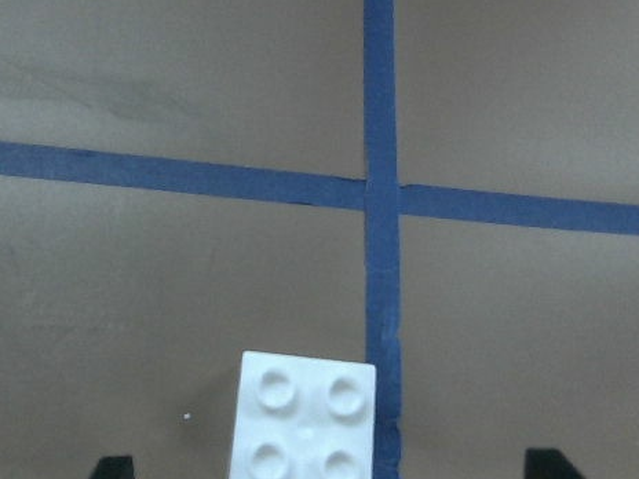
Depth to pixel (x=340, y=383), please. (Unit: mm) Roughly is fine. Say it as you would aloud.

one hundred fifty-one millimetres

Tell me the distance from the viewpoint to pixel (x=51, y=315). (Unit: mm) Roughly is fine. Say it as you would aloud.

one hundred sixty-three millimetres

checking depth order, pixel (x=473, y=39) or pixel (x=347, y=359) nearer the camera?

pixel (x=347, y=359)

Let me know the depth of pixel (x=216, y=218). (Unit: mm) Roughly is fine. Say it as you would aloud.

one hundred eighty millimetres

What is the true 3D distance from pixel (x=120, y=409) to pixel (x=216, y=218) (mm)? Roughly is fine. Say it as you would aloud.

fifty-seven millimetres

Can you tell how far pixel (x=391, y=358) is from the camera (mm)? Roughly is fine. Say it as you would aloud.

one hundred seventy-six millimetres

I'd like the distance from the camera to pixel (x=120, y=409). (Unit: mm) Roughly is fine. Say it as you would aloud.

one hundred fifty-nine millimetres

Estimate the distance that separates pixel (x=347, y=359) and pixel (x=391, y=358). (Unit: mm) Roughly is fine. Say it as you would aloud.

twelve millimetres

